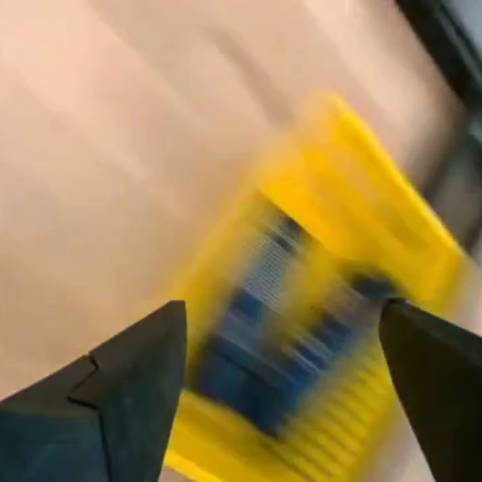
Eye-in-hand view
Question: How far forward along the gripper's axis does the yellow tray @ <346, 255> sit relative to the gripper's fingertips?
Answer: 10.0 centimetres

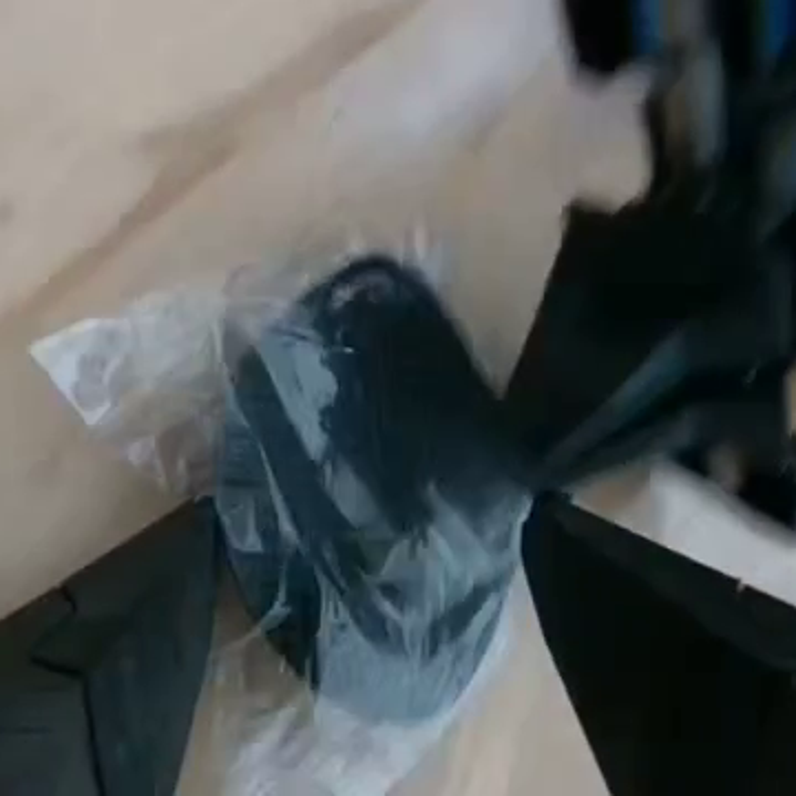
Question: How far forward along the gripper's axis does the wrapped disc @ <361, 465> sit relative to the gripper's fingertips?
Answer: 2.2 centimetres

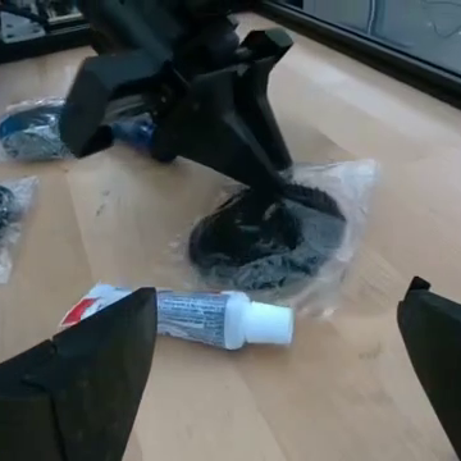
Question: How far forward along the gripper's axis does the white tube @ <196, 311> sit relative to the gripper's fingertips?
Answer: 6.0 centimetres

